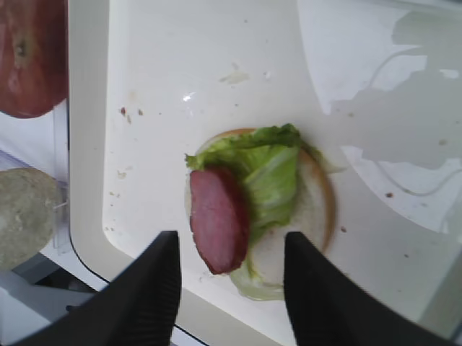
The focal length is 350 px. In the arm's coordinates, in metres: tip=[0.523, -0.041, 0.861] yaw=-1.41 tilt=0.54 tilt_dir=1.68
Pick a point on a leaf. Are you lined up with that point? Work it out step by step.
Leaf: at (271, 169)
Spot straight below the gripper: (291, 181)
Gap right in the picture ≈ -0.009 m
Gap up in the picture ≈ 0.006 m
Picture right, in the arm's axes = (cos(yaw), sin(yaw)) = (cos(-1.41), sin(-1.41)) = (0.160, -0.987)
Picture up, in the arm's axes = (-sin(yaw), cos(yaw)) = (0.987, 0.160)
Move = gap right * picture right + gap up * picture up = -0.009 * (0.160, -0.987) + 0.006 * (0.987, 0.160) = (0.004, 0.010) m
New position = tip + move = (0.523, -0.041) + (0.004, 0.010) = (0.527, -0.031) m
Length of the move = sqrt(0.004^2 + 0.010^2) = 0.011 m
Lined up (within 0.02 m)? 0.011 < 0.02, so yes
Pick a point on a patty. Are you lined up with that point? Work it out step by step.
Patty: at (218, 218)
Spot straight below the gripper: (291, 181)
Gap right in the picture ≈ -0.033 m
Gap up in the picture ≈ -0.024 m
Picture right, in the arm's axes = (cos(yaw), sin(yaw)) = (cos(-1.41), sin(-1.41)) = (0.160, -0.987)
Picture up, in the arm's axes = (-sin(yaw), cos(yaw)) = (0.987, 0.160)
Move = gap right * picture right + gap up * picture up = -0.033 * (0.160, -0.987) + (-0.024) * (0.987, 0.160) = (-0.029, 0.029) m
New position = tip + move = (0.523, -0.041) + (-0.029, 0.029) = (0.494, -0.012) m
Length of the move = sqrt((-0.029)^2 + 0.029^2) = 0.041 m
Lined up (within 0.02 m)? 0.041 >= 0.02, so no
